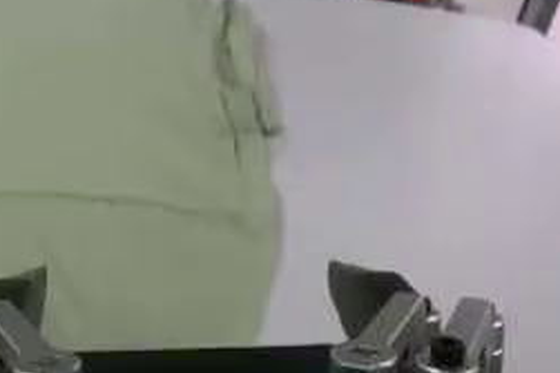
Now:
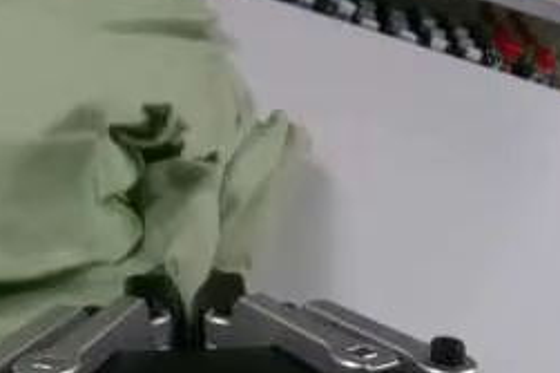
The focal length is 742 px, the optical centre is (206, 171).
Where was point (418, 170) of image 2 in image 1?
[344, 91]
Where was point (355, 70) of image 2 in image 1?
[268, 18]
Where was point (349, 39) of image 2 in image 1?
out of view
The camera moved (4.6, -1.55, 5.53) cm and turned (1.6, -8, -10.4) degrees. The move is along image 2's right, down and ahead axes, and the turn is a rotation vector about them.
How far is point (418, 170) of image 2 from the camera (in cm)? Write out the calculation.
Match in image 1: (344, 91)
Lens distortion: small
Corrected for the turn = (344, 91) rotated by (-1.6, 8, 10.4) degrees = (465, 146)
Disparity in x = 465 - 418 = 47 px
Pixels from centre = 465 - 206 = 259 px
Depth = (focal length × move right - pixels from centre × move ahead) / disparity = (742 × 4.6 - 259 × 5.53) / 47 = (3413.2 - 1432.27) / 47 = 1980.93 / 47 = 42.1 cm
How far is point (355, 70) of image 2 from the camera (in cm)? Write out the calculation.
Match in image 1: (268, 18)
Lens distortion: small
Corrected for the turn = (268, 18) rotated by (-1.6, 8, 10.4) degrees = (399, 59)
Disparity in x = 399 - 355 = 44 px
Pixels from centre = 399 - 206 = 193 px
Depth = (focal length × move right - pixels from centre × move ahead) / disparity = (742 × 4.6 - 193 × 5.53) / 44 = (3413.2 - 1067.29) / 44 = 2345.91 / 44 = 53.3 cm
